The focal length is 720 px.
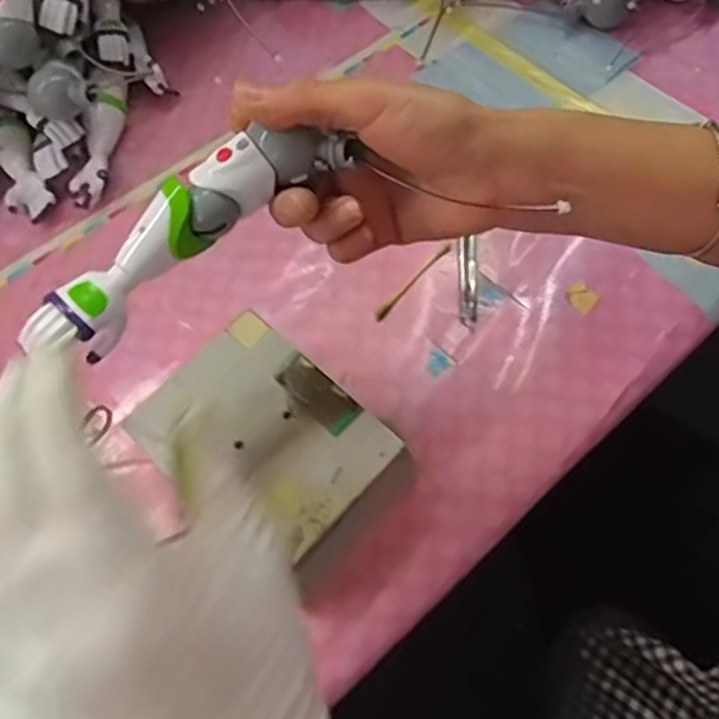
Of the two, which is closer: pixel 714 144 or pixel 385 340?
pixel 714 144

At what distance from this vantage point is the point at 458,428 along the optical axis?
1.369 feet

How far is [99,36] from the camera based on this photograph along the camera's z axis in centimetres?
54.7

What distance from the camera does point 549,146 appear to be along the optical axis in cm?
28.6

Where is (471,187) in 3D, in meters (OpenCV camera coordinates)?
(0.048, -0.073, 0.294)

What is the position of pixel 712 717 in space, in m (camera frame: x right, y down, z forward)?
(0.228, 0.228, 0.471)

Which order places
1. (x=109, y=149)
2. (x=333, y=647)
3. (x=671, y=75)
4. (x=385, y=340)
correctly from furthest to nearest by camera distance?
(x=109, y=149) > (x=671, y=75) > (x=385, y=340) > (x=333, y=647)

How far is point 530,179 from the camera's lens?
29.3 centimetres

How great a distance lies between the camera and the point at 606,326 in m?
0.426

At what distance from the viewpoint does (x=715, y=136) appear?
30.2 centimetres

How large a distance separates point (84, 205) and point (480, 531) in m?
0.359

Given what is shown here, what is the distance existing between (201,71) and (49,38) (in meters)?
0.120

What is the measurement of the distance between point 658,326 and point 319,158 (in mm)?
243

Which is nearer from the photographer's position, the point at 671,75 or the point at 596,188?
the point at 596,188

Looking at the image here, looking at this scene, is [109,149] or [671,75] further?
[109,149]

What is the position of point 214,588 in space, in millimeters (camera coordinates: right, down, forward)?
(-42, 66, 222)

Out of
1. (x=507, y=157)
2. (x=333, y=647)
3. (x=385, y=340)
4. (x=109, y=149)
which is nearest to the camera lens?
(x=507, y=157)

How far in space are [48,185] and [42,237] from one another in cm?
3.9

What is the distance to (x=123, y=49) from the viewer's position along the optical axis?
558 mm

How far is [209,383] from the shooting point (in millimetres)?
396

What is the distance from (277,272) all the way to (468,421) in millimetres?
164

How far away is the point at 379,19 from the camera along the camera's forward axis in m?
0.590
